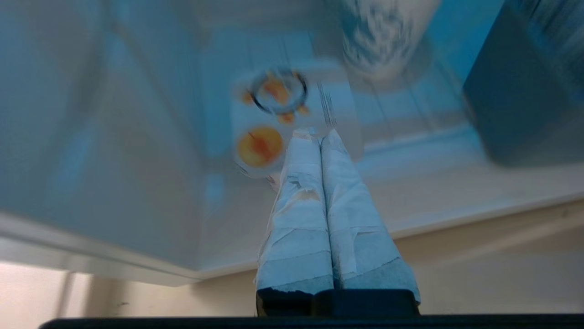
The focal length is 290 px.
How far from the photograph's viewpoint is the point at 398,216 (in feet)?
0.682

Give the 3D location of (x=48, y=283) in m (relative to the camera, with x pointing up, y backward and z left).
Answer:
(-0.099, -0.244, 0.203)

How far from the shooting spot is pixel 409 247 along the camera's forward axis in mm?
234

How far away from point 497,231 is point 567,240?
5.1 cm

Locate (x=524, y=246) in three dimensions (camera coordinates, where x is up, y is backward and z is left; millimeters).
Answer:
(-64, -229, -181)

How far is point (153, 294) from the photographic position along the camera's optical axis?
9.23 inches

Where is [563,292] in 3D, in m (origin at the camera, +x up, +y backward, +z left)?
(-0.094, -0.215, -0.198)

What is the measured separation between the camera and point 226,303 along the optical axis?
228 mm

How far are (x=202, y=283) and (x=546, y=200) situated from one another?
0.881 feet

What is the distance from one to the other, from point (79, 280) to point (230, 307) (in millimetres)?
114

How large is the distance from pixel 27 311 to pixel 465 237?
1.161ft

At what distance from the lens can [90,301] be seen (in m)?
0.215

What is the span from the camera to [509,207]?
21.2cm

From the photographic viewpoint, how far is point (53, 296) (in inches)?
9.43

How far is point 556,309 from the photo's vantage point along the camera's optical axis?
21.3 cm

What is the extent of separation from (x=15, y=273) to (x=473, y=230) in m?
0.382

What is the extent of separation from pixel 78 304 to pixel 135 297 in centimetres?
3.7

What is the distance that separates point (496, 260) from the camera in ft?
0.741
